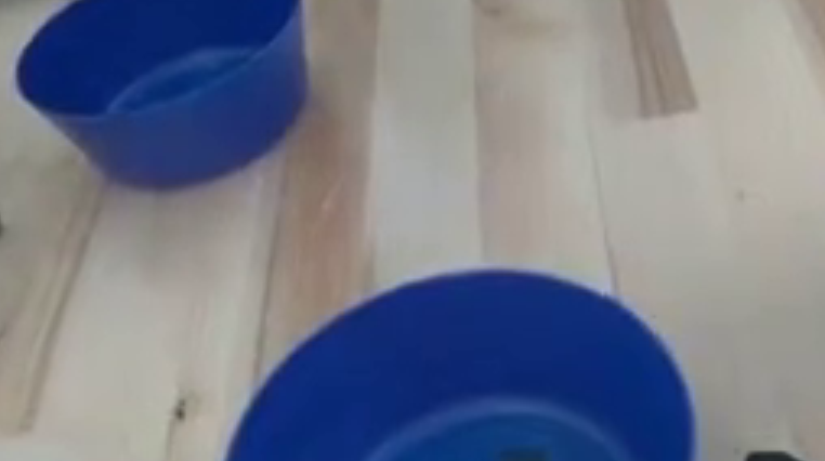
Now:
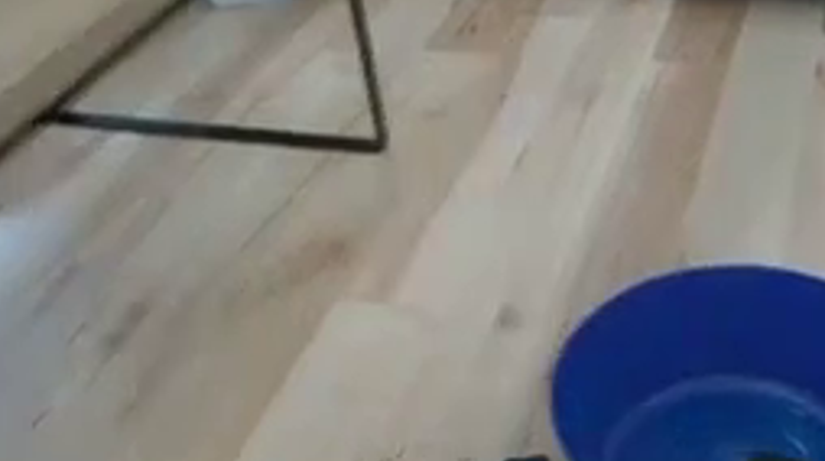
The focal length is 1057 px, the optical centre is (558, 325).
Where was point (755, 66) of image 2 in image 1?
[405, 11]
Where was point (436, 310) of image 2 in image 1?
[96, 422]
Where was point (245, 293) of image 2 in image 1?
out of view
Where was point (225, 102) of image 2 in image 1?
out of view
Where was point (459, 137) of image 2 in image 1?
[84, 191]
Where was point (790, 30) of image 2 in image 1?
out of view
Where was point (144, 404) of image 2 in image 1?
out of view
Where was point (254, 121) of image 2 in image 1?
out of view
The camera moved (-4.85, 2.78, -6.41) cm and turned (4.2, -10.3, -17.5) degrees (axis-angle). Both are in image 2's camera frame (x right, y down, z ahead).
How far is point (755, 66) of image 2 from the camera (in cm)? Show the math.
Match in image 1: (405, 11)
Lens distortion: small
Corrected for the turn = (405, 11) rotated by (-4.2, 10.3, 17.5) degrees = (682, 91)
Shift in x = 682 - 755 = -73 px
Pixels from centre = 682 - 558 = 124 px
Depth = (focal length * move right - pixels from centre * move ahead) / shift = (1057 * (-4.85) - 124 * (-6.41)) / (-73) = (-5126.45 - (-794.84)) / (-73) = -4331.61 / (-73) = 59.3 cm
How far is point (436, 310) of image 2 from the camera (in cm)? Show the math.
Match in image 1: (96, 422)
Lens distortion: small
Corrected for the turn = (96, 422) rotated by (-4.2, 10.3, 17.5) degrees = (285, 383)
Shift in x = 285 - 436 = -151 px
Pixels from centre = 285 - 558 = -273 px
Depth = (focal length * move right - pixels from centre * move ahead) / shift = (1057 * (-4.85) - (-273) * (-6.41)) / (-151) = (-5126.45 - 1749.93) / (-151) = -6876.38 / (-151) = 45.5 cm
